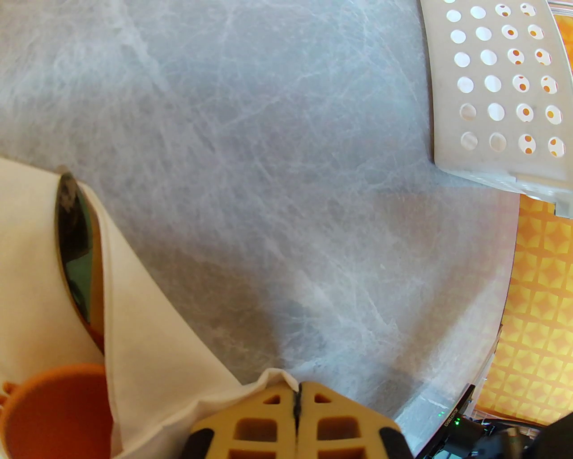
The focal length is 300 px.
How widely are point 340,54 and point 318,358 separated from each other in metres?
0.111

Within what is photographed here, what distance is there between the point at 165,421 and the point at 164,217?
0.052m

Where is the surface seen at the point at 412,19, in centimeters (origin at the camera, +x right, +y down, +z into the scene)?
(6.8, -12.1, 11.8)

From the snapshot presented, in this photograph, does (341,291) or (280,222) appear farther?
(341,291)

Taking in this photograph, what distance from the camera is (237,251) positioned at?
3.09 inches

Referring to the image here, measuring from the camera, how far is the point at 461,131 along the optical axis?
0.392 feet

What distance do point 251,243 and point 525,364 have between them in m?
0.740

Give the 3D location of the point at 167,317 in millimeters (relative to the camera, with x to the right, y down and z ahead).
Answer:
(-27, 18, 62)

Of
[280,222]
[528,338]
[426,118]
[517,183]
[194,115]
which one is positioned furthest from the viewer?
[528,338]

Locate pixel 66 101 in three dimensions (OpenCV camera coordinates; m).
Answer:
(-0.047, -0.029, 0.044)

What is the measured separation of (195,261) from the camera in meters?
0.071

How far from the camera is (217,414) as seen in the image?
66 millimetres

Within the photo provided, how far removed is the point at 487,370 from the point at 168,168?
2.380 ft

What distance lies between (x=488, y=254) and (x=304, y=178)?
270 millimetres

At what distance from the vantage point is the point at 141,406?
2.26 inches

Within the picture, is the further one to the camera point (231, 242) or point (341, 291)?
point (341, 291)

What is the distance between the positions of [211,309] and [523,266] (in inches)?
25.23

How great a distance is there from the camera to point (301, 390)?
8.0 centimetres

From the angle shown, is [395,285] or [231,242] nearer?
[231,242]

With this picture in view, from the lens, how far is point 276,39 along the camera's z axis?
0.240 ft

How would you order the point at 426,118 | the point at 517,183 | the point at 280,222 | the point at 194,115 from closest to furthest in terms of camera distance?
the point at 194,115 < the point at 280,222 < the point at 517,183 < the point at 426,118

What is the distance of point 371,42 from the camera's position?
0.324 feet

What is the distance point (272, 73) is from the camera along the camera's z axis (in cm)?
7.5
